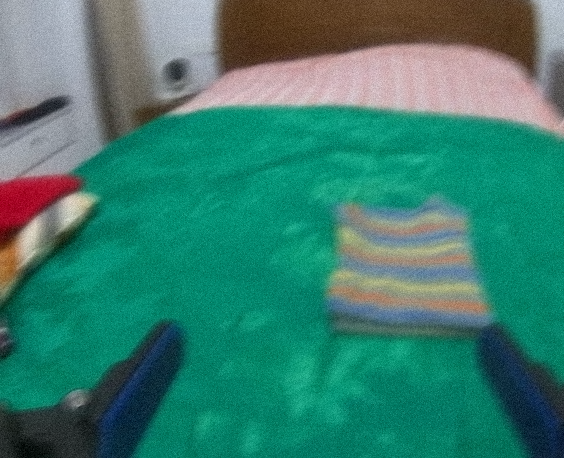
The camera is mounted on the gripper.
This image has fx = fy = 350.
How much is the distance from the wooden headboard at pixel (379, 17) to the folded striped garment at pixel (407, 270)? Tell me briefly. Just about 168.5 cm.
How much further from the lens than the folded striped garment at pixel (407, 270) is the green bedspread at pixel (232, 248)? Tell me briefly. I'd say 8.9 cm.
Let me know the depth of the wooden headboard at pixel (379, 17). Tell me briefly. Roughly 156.0 cm.
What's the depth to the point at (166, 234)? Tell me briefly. The point at (166, 234) sits about 55.8 cm away.
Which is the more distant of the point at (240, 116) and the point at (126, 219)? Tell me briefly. The point at (240, 116) is the farther one.
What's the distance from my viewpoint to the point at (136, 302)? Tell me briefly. 42.3 cm.
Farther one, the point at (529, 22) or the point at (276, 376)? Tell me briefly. The point at (529, 22) lies farther out.
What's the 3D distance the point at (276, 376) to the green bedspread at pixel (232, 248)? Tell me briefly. It comes to 23.3 cm.
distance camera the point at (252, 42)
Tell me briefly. Maybe 183.3 cm.
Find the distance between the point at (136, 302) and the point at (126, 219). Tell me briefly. ~24.4 cm
